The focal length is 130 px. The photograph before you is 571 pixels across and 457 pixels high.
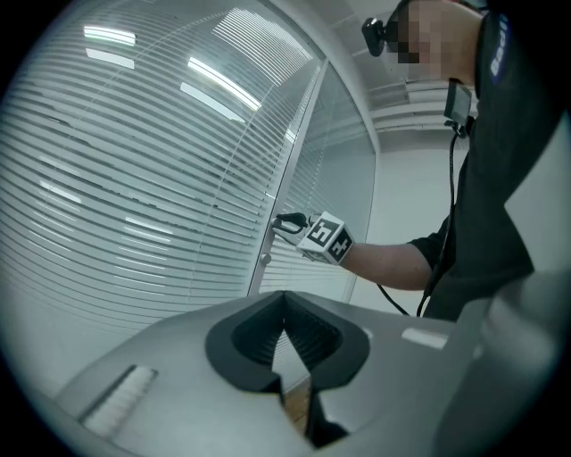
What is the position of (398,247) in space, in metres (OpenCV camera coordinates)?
(0.242, 0.044, 0.239)

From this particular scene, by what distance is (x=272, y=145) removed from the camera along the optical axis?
364 mm

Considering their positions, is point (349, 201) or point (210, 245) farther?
point (349, 201)

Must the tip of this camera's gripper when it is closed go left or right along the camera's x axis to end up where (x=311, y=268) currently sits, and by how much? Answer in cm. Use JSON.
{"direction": "right", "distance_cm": 9.9}

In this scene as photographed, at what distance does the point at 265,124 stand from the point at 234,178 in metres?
0.198

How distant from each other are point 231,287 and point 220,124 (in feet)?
1.396

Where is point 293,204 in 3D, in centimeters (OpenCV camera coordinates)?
(2.4, -7.3, 42.8)

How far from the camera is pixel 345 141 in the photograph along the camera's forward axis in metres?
0.651

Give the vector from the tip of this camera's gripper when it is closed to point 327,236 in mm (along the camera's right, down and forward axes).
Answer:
(65, -37, 115)

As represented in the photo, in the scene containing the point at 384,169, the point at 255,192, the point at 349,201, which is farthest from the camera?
the point at 384,169

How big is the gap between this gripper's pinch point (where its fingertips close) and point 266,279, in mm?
303

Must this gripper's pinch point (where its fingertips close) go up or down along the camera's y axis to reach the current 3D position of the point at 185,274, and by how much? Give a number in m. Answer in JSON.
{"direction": "down", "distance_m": 0.054}

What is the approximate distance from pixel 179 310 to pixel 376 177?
4.955ft

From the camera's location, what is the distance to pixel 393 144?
112.3cm

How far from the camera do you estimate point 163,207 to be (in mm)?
218

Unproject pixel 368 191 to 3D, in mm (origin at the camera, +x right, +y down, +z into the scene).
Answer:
(646, -283, 944)

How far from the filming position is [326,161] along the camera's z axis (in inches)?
21.20

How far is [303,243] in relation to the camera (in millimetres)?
258

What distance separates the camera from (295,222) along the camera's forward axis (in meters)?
0.358

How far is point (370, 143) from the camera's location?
39.11 inches

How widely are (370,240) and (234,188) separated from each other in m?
1.069

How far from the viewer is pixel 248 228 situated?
0.364 metres

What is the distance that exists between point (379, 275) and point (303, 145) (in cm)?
46.1

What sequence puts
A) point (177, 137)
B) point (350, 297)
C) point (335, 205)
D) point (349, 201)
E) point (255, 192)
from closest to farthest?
point (177, 137)
point (255, 192)
point (335, 205)
point (349, 201)
point (350, 297)

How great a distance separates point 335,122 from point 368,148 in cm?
61.7

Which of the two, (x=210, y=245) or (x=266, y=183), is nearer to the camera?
(x=210, y=245)

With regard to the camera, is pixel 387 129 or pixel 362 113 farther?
pixel 387 129
